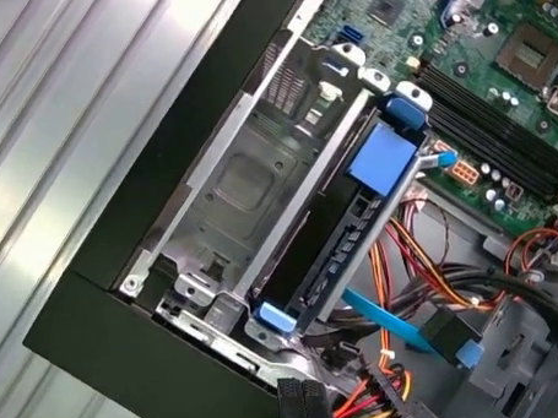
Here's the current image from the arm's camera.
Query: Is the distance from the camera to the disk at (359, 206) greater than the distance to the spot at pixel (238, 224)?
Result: no
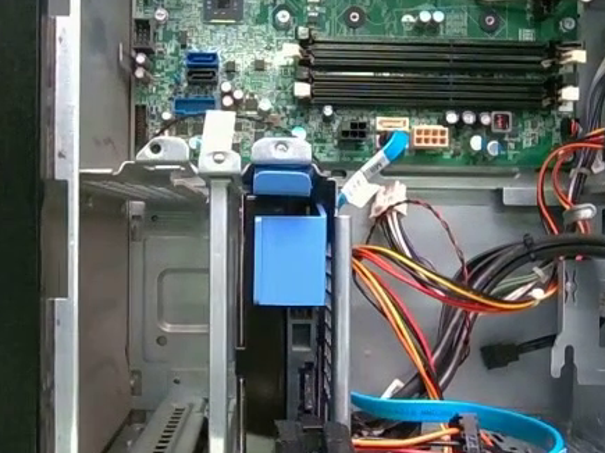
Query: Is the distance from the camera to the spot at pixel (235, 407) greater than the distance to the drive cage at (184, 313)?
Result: no
